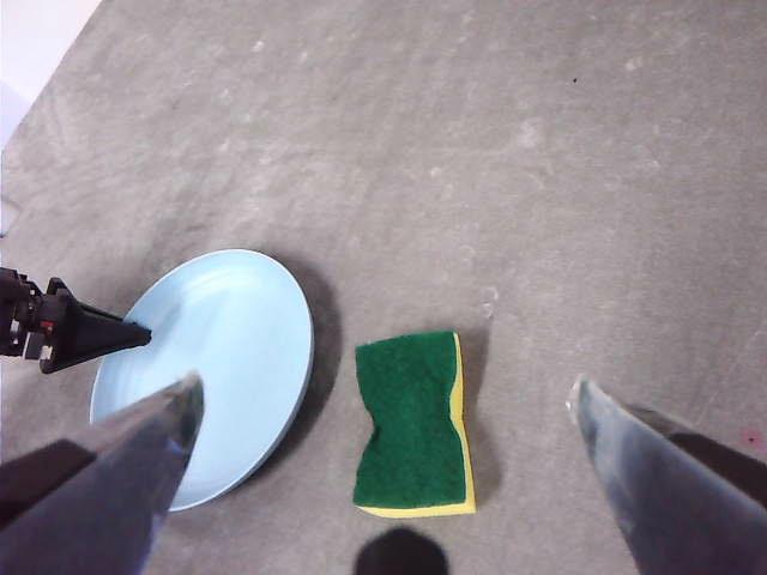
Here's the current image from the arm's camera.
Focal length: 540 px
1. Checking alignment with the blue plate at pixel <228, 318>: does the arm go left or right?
left
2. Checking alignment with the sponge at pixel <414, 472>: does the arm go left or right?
right
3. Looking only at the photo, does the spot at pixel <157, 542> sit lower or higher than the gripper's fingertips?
lower
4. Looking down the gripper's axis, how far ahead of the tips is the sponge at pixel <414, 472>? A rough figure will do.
0.13 meters
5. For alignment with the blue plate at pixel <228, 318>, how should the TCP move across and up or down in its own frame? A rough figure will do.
0.13 meters left; 0.11 meters down
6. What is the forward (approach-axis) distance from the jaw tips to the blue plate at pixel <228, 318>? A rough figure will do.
0.29 meters
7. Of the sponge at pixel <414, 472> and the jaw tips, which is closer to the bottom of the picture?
the sponge at pixel <414, 472>
